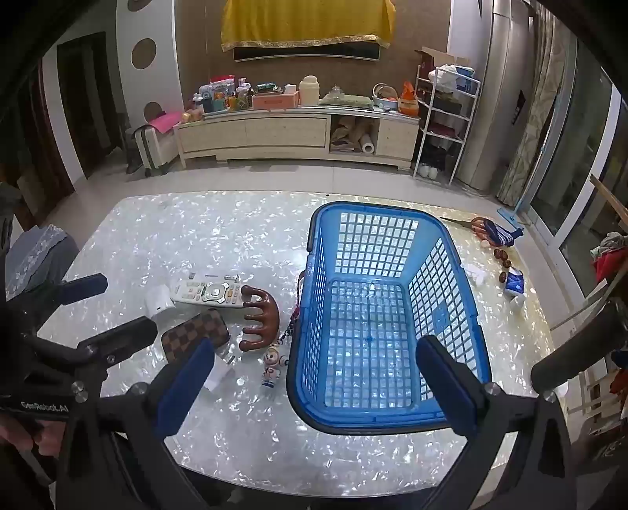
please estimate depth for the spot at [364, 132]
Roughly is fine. 1.65 metres.
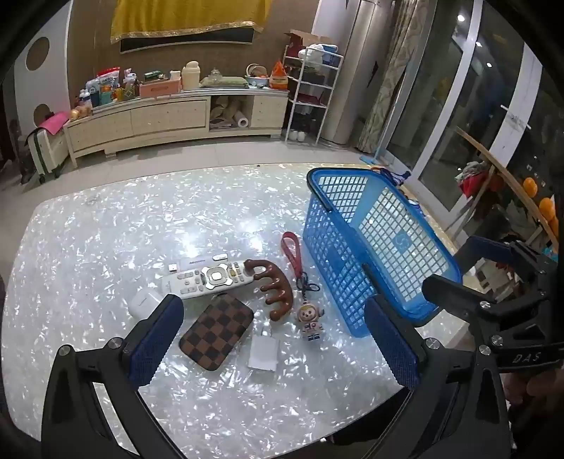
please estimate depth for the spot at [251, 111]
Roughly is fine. 1.51 metres.
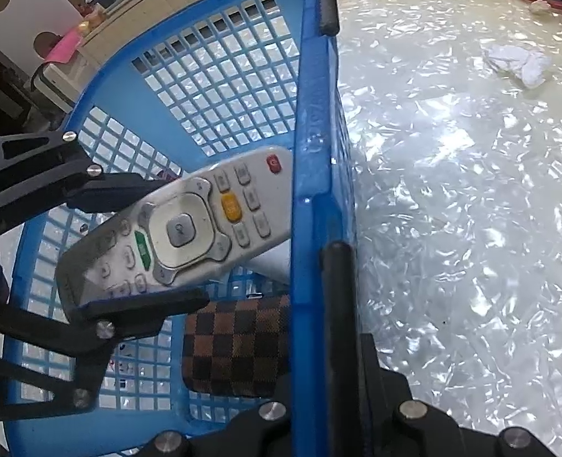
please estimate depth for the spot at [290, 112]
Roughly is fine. 0.25 metres.
